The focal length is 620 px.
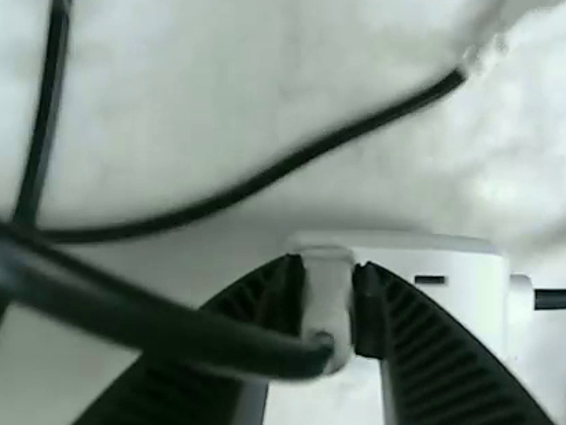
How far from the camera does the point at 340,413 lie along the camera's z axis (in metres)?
0.156

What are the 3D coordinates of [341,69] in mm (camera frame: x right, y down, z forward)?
(15, -37, 158)

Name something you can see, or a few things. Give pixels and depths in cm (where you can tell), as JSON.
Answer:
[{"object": "small white plug", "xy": [327, 308], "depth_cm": 12.4}, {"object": "white outlet socket", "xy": [455, 273], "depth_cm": 13.9}, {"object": "thick black cable", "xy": [99, 299]}]

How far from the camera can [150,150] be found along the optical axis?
0.158m

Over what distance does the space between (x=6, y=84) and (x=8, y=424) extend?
0.080m

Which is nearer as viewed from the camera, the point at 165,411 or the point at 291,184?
the point at 165,411

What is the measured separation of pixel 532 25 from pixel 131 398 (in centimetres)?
13.3

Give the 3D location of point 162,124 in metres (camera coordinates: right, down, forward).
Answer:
(-0.029, -0.022, 0.158)

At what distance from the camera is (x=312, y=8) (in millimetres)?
158

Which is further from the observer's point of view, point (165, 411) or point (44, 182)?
point (44, 182)

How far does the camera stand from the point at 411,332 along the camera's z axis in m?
0.112

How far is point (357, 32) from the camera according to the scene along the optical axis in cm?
15.8

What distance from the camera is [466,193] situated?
15.7 cm

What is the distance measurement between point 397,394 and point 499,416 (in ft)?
0.052

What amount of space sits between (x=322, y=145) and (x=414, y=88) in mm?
29

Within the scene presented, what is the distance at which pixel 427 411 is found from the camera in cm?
9.2

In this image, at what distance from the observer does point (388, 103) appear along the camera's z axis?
0.158 m
